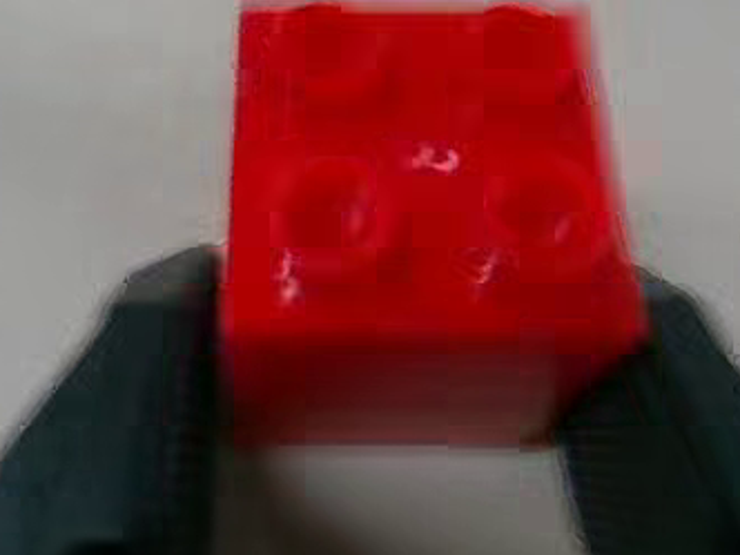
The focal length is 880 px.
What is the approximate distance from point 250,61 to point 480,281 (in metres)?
0.029

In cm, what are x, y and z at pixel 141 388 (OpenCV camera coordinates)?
(-1.9, 0.9, 7.2)

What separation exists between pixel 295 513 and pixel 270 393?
0.65 inches

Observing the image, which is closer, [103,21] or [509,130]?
[509,130]

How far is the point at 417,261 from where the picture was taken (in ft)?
0.239

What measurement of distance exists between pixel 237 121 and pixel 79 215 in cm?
3.3

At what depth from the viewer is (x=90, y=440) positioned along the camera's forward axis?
67 millimetres

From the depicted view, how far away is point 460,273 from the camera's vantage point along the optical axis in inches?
2.87

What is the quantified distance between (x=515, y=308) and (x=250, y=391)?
2.5 cm

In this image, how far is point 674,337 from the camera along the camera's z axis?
0.079 meters

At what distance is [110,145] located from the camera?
0.344ft

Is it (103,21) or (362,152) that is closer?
(362,152)

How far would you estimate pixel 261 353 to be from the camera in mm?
74

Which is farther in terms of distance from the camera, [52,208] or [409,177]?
[52,208]

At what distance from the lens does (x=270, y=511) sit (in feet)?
0.295

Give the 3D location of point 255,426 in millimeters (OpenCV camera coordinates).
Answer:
(-11, 14, 83)

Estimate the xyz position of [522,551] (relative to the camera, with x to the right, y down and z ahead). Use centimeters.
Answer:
(1.5, 2.6, 9.1)

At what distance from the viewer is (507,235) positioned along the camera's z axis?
0.243 feet

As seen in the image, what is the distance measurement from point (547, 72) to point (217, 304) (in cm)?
3.8

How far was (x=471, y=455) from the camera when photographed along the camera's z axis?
0.306 feet
